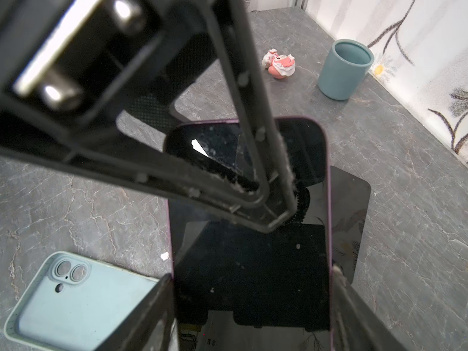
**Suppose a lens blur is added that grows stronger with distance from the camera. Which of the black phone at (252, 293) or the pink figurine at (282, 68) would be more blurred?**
the pink figurine

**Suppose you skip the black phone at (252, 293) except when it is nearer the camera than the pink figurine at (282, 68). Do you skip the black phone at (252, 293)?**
no

